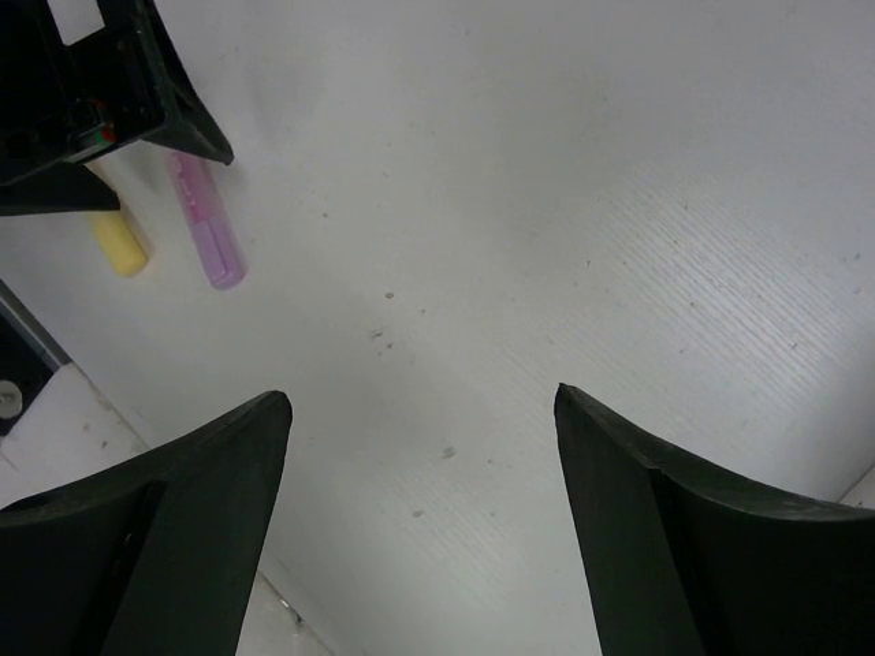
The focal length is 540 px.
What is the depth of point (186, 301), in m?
0.385
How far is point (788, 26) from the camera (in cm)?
30.2
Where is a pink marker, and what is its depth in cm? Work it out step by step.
Location: (196, 190)
Edge pixels: (189, 224), (224, 212)
Size in pixels = sqrt((224 - 189)^2 + (224 - 212)^2) = 37 px
Physical size: about 2.4 cm
Distance from the camera = focal length * physical size / size in pixels = 540 * 2.4 / 37 = 35.0 cm
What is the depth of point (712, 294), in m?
0.314
